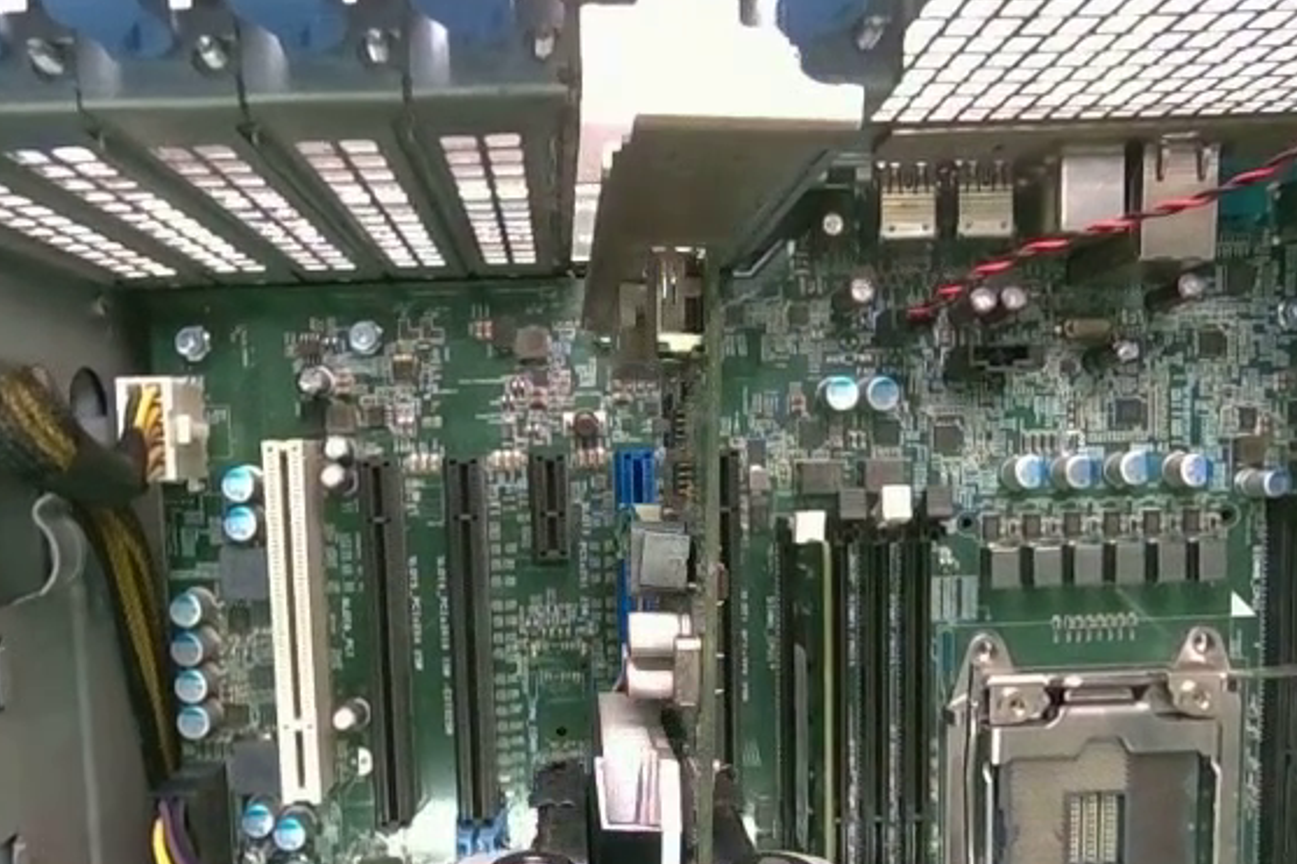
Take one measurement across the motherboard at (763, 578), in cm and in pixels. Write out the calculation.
Physical size: about 27.7 cm
Edges: (169, 557), (1279, 597)
Apparent size = sqrt((1279 - 169)^2 + (597 - 557)^2) = 1111 px
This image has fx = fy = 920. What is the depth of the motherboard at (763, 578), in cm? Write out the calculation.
Depth = focal length * physical size / apparent size = 920 * 27.7 / 1111 = 22.9 cm
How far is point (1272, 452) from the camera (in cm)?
22.7
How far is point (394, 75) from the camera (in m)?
0.113
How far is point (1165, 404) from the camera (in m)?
0.226
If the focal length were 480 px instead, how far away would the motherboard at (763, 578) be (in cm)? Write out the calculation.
Depth = focal length * physical size / apparent size = 480 * 27.7 / 1111 = 12.0 cm
